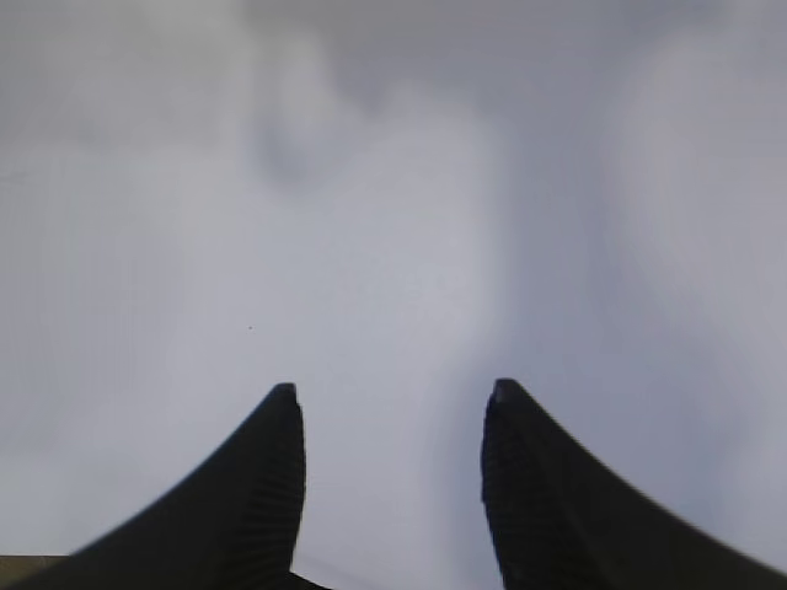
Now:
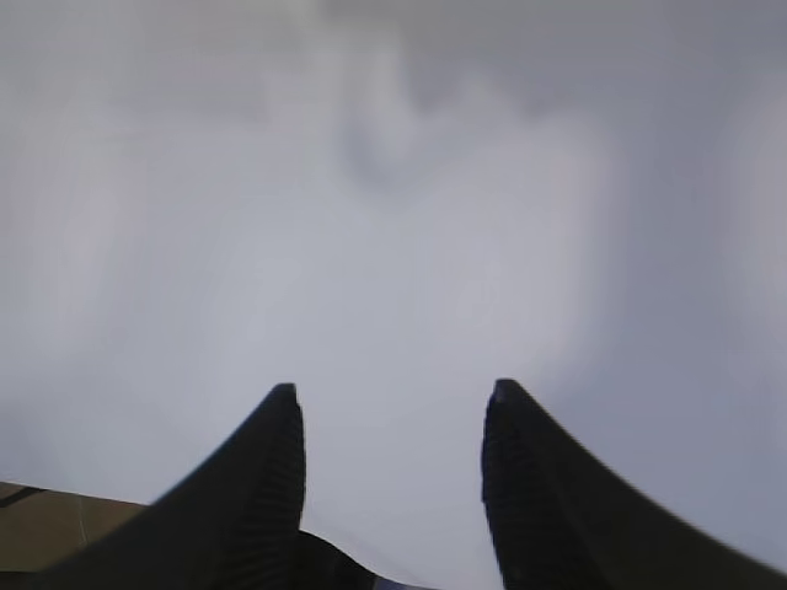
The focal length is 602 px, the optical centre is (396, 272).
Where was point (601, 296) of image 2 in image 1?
[492, 281]
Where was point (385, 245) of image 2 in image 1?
[276, 258]
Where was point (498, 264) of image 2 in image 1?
[390, 263]
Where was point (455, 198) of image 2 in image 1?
[337, 203]
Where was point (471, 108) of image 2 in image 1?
[337, 113]
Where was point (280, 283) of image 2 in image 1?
[177, 311]
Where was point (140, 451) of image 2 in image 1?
[62, 503]
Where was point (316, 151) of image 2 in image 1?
[190, 173]
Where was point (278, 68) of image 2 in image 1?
[136, 93]
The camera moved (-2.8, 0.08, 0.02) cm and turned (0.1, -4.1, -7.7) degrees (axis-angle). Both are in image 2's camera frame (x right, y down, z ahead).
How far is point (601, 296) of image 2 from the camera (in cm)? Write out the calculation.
In image 1: (492, 281)
Lens distortion: small
Corrected for the turn = (492, 281) rotated by (-0.1, 4.1, 7.7) degrees = (534, 298)
Shift in x = 534 - 601 = -67 px
Pixels from centre = 534 - 396 = 138 px
Depth = (focal length × move right - pixels from centre × move ahead) / shift = (602 × (-2.8) - 138 × 0.02) / (-67) = (-1685.6 - 2.76) / (-67) = -1688.36 / (-67) = 25.2 cm
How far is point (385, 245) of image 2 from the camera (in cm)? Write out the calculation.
In image 1: (276, 258)
Lens distortion: small
Corrected for the turn = (276, 258) rotated by (-0.1, 4.1, 7.7) degrees = (323, 246)
Shift in x = 323 - 385 = -62 px
Pixels from centre = 323 - 396 = -73 px
Depth = (focal length × move right - pixels from centre × move ahead) / shift = (602 × (-2.8) - (-73) × 0.02) / (-62) = (-1685.6 - (-1.46)) / (-62) = -1684.14 / (-62) = 27.2 cm
